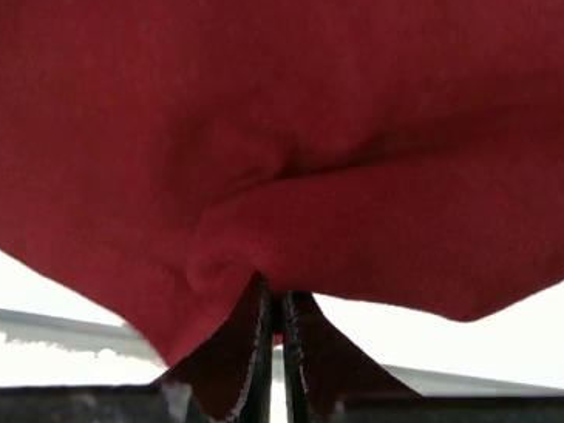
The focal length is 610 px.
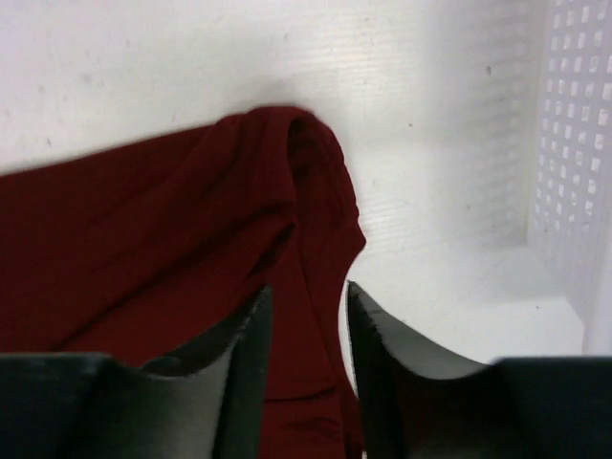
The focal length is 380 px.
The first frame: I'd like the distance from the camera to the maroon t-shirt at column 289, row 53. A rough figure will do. Maybe 14 cm.
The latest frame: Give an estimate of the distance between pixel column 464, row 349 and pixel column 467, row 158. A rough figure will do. I get 16 cm.
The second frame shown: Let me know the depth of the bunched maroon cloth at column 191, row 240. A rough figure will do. Depth: 23 cm.
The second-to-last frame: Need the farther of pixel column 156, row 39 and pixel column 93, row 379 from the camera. Looks like pixel column 93, row 379.
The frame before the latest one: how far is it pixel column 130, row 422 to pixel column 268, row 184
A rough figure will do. About 12 cm apart.
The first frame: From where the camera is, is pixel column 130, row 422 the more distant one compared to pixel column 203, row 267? no
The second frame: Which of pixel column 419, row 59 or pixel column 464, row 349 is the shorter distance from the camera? Pixel column 419, row 59, by the look of it.
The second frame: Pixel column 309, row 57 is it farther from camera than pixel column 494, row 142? no
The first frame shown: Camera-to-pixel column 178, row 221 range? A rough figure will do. Depth: 17 cm.
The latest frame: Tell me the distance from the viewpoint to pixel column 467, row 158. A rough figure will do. I'd say 24 cm.
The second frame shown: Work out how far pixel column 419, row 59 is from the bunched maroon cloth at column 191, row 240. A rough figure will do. About 17 cm.
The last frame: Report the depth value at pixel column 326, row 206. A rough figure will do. 23 cm from the camera.
